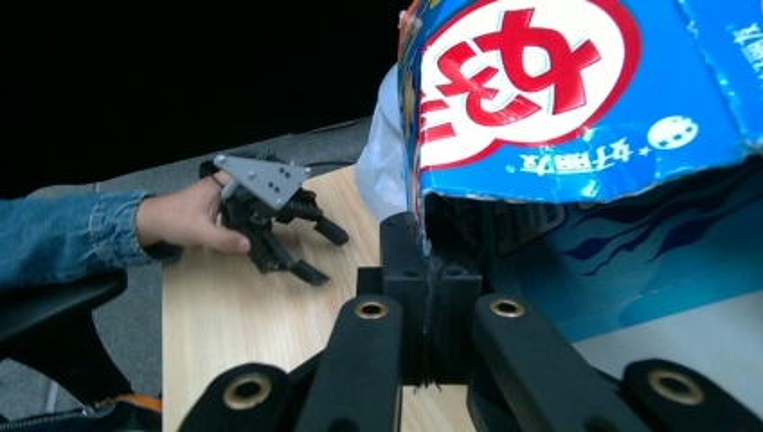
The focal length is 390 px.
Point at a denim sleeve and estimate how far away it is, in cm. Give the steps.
Position in the image: (67, 234)
Edge pixels: (83, 195), (90, 272)
Apparent span = √((90 - 83)² + (272 - 195)²) = 77 px
Actual span ≈ 8.0 cm
Depth = focal length × actual span / apparent span = 390 × 8.0 / 77 = 40.5 cm
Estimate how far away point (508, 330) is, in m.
0.064
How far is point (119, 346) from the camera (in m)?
1.132
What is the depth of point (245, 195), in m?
0.377
